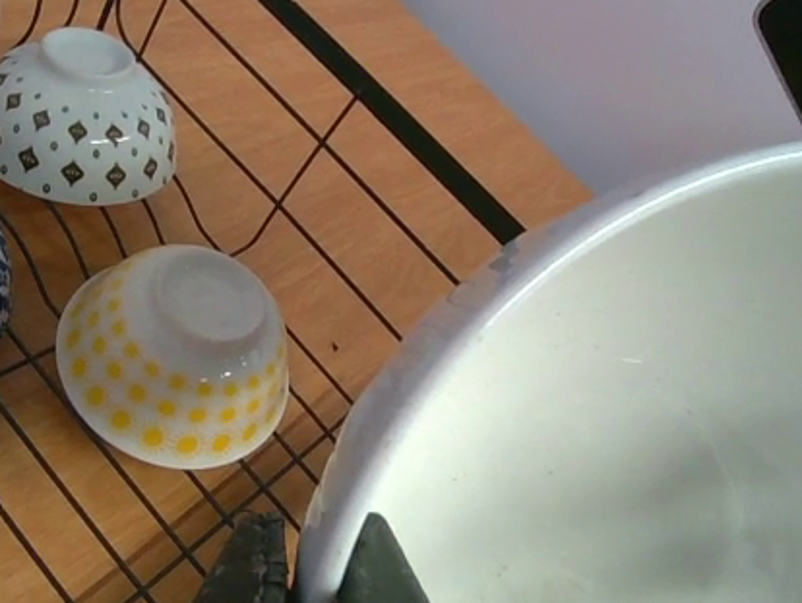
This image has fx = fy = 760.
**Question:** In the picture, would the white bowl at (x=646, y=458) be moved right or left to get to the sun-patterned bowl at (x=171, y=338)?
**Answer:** left

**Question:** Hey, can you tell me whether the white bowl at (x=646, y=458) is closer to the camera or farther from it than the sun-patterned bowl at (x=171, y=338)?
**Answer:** closer

